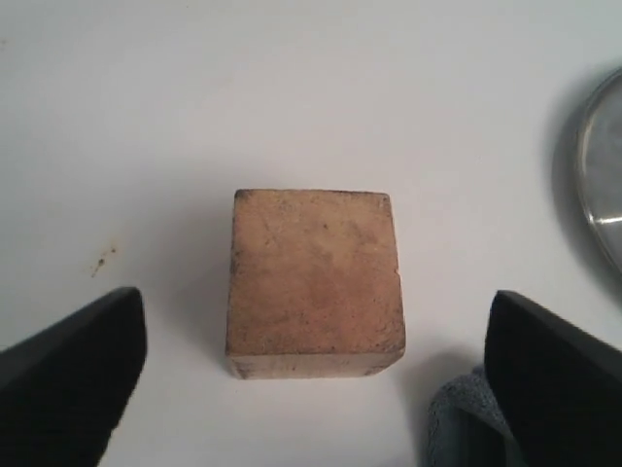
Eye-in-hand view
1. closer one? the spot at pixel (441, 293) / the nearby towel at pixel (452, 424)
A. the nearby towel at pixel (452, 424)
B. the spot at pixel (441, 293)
A
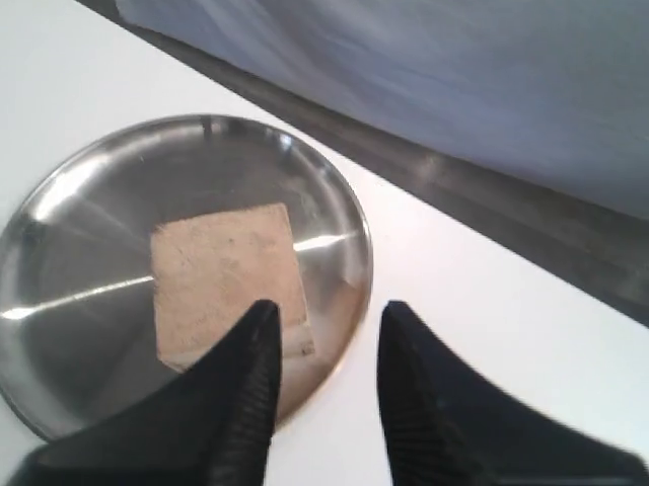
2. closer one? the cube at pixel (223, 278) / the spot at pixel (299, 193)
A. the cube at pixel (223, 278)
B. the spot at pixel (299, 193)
A
